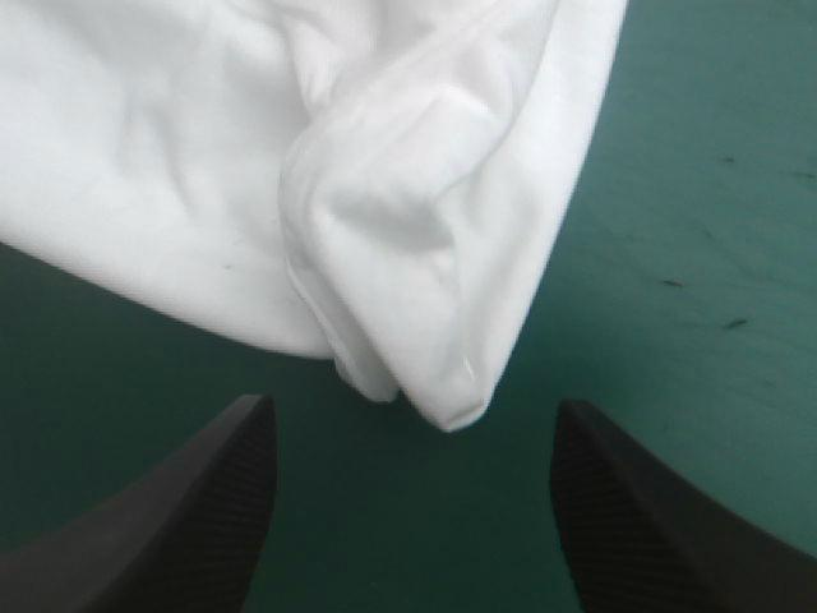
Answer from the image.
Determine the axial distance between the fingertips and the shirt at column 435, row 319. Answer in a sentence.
The fingertips would draw level with the shirt at column 435, row 319 after a forward move of 32 mm.

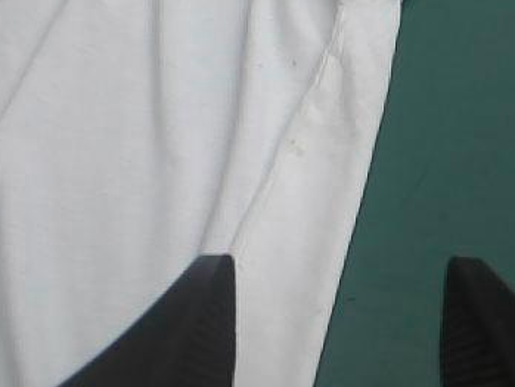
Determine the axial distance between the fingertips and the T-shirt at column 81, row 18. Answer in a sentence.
The fingertips would draw level with the T-shirt at column 81, row 18 after a forward move of 374 mm.

